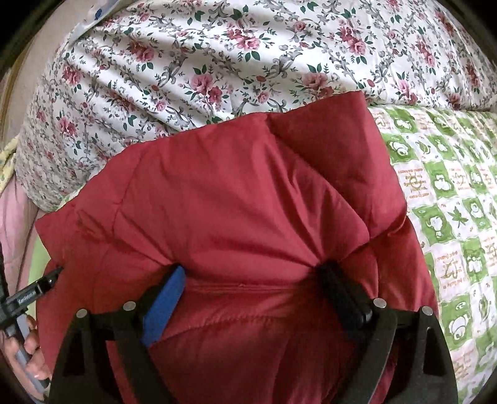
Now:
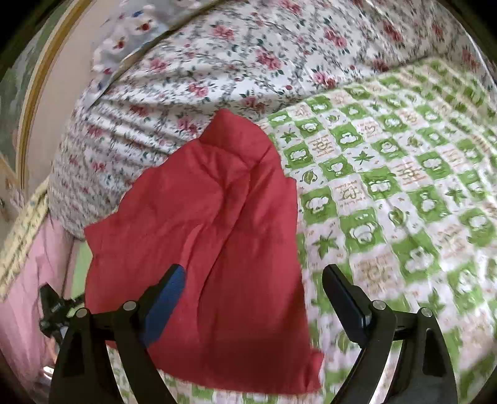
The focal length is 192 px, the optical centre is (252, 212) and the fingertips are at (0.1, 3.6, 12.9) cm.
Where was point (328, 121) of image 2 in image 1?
[419, 149]
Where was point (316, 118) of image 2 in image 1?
[403, 138]
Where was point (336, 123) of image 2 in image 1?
[428, 156]
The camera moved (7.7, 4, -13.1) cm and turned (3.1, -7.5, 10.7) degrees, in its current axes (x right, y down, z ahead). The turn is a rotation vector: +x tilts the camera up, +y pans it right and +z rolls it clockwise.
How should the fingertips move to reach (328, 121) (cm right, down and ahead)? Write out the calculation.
Match in image 1: (419, 149)
Lens distortion: too large to triangulate
Depth ≈ 25.9 cm
Right of the camera ≈ 11.9 cm
Down from the camera ≈ -14.3 cm
Offset = (right, down, depth) − fingertips = (11.9, -14.3, 25.9) − (0.1, 3.6, 12.9) = (11.8, -17.9, 13.0) cm
Is that point where the fingertips would close? no
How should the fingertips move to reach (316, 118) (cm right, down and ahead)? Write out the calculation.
Match in image 1: (403, 138)
Lens distortion: too large to triangulate
Depth ≈ 27.4 cm
Right of the camera ≈ 10.6 cm
Down from the camera ≈ -15.5 cm
Offset = (right, down, depth) − fingertips = (10.6, -15.5, 27.4) − (0.1, 3.6, 12.9) = (10.5, -19.1, 14.5) cm
Is that point where the fingertips would close? no
